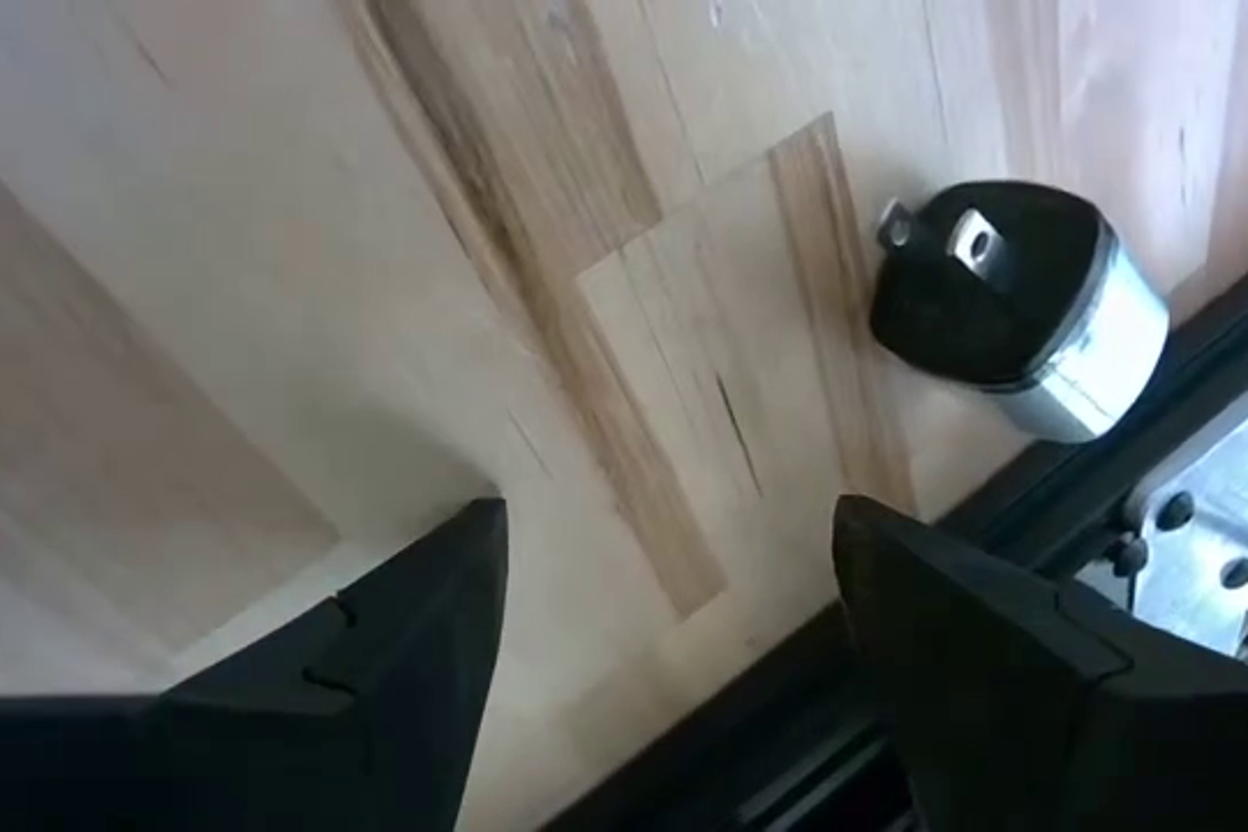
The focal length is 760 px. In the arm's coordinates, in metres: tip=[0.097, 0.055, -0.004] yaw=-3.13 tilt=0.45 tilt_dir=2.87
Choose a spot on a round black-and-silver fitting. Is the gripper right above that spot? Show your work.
Round black-and-silver fitting: at (1015, 306)
Spot straight below the gripper: (650, 496)
Offset right in the image ≈ 0.042 m
Offset up in the image ≈ 0.033 m
Image right, in the arm's axes = (cos(yaw), sin(yaw)) = (cos(-3.13), sin(-3.13)) = (-1.000, -0.012)
Image up, in the arm's axes = (-sin(yaw), cos(yaw)) = (0.012, -1.000)
Move = offset right × image right + offset up × image up = 0.042 × (-1.000, -0.012) + 0.033 × (0.012, -1.000) = (-0.042, -0.034) m
Target = tip + move = (0.097, 0.055) + (-0.042, -0.034) = (0.055, 0.021) m
Length of the move = √((-0.042)² + (-0.034)²) = 0.054 m
Lined up (within 0.02 m)? 0.054 ≥ 0.02, so no
